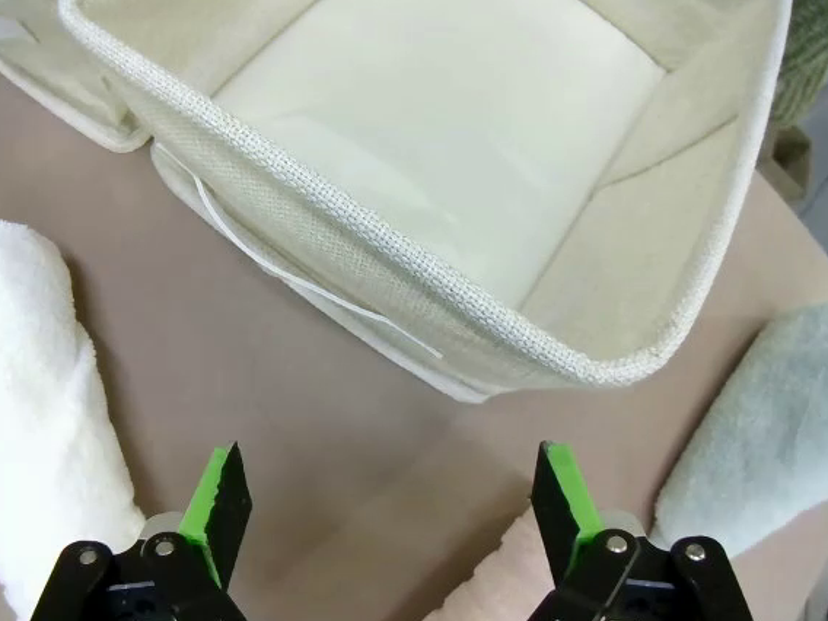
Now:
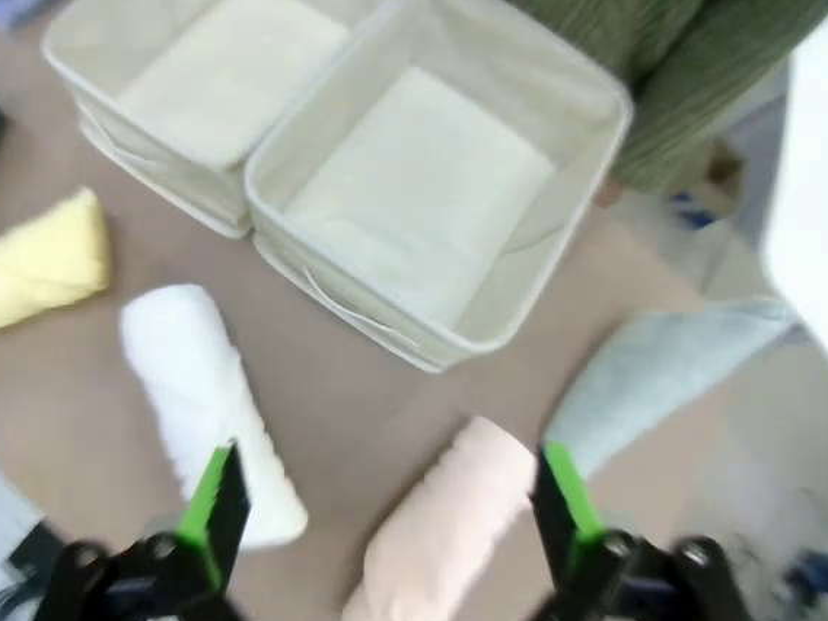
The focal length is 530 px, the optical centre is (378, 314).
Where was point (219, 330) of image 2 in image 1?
[50, 306]
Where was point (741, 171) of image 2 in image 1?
[806, 156]
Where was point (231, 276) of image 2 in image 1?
[114, 215]
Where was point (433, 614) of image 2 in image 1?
out of view
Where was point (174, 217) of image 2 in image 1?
[43, 126]
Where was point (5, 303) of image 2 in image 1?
out of view
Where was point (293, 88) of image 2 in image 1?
out of view
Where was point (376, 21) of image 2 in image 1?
out of view
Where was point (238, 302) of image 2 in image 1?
[121, 260]
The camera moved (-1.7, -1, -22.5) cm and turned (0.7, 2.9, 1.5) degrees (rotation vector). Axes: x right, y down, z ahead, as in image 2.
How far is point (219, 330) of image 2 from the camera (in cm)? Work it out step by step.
Same point in image 1: (50, 306)
Lens distortion: too large to triangulate
Depth: about 40.5 cm
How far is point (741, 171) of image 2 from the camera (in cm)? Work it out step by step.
Same point in image 1: (806, 156)
Lens distortion: too large to triangulate
Depth: about 148.4 cm
